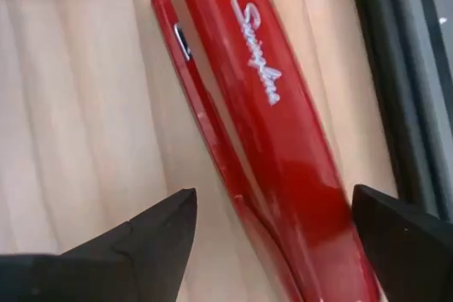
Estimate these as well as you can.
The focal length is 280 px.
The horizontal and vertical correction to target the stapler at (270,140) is 0 centimeters to the left and 3 centimeters up.
